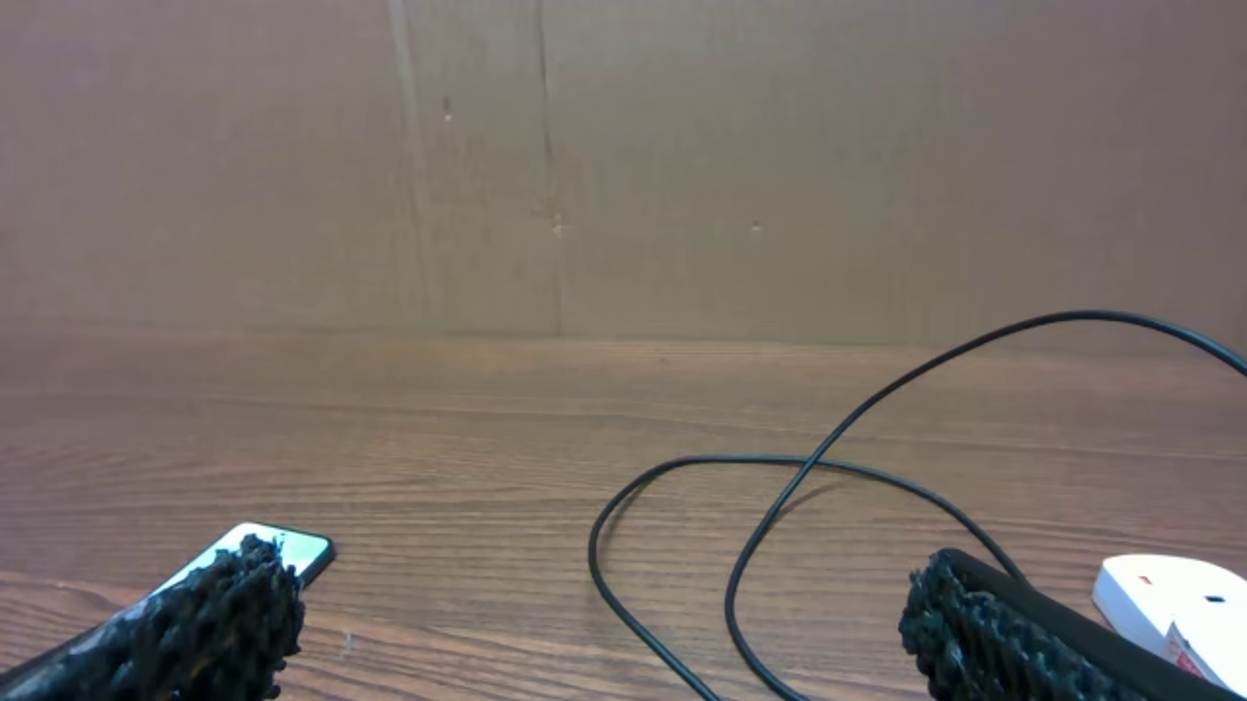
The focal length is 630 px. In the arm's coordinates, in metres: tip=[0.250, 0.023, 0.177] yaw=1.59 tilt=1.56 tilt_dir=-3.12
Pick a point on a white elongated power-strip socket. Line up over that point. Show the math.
White elongated power-strip socket: at (1171, 600)
Where the gripper would land: below the image
Error right in the image: about 0.247 m
Error up in the image: about 0.143 m
Image right, in the arm's axes = (cos(yaw), sin(yaw)) = (cos(1.59), sin(1.59)) = (-0.019, 1.000)
Image up, in the arm's axes = (-sin(yaw), cos(yaw)) = (-1.000, -0.019)
Move = error right * image right + error up * image up = 0.247 * (-0.019, 1.000) + 0.143 * (-1.000, -0.019) = (-0.148, 0.244) m
New position = tip + move = (0.250, 0.023) + (-0.148, 0.244) = (0.102, 0.267) m
Distance to move = sqrt((-0.148)^2 + 0.244^2) = 0.285 m
Lined up already (within 0.02 m)? 0.285 >= 0.02, so no
